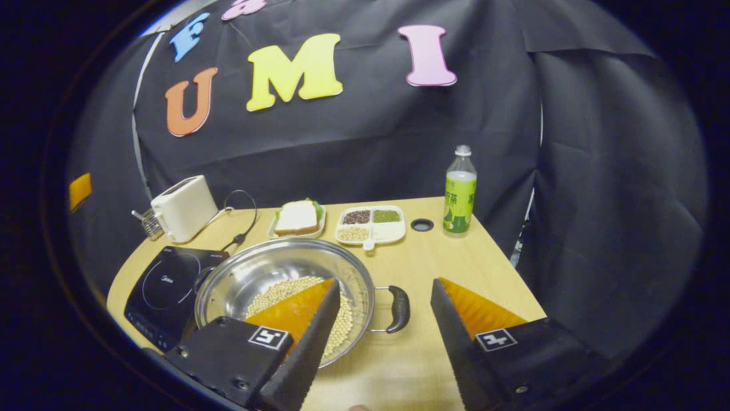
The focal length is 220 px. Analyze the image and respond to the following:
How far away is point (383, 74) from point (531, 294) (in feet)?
2.55

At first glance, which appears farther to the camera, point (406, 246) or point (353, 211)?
point (353, 211)

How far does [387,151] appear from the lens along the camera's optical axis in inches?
27.78

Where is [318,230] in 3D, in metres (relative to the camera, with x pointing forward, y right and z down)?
(0.511, -0.113, 0.069)

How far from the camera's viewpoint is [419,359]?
20.0 cm

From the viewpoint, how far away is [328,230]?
527 millimetres

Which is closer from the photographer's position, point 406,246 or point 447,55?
point 406,246

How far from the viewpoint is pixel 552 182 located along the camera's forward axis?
1.709 ft

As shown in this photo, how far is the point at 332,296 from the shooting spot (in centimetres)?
12.8

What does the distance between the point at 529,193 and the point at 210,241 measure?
113.8 centimetres

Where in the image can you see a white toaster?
[183, 208]

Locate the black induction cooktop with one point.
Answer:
(164, 285)

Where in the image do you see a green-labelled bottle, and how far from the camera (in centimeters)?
(460, 191), 37.7 centimeters

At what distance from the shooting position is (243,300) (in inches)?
11.23

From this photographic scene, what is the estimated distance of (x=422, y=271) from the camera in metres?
0.36

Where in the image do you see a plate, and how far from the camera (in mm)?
[322, 225], 528 mm

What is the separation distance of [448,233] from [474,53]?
2.330ft

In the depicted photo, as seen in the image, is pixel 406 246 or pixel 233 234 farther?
pixel 233 234

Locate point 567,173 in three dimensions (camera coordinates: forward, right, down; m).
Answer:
(0.444, 0.634, -0.113)

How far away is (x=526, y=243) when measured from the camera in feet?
2.40

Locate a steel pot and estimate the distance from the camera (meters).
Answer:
(271, 272), 0.338 meters

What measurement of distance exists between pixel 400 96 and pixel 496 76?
0.38 meters
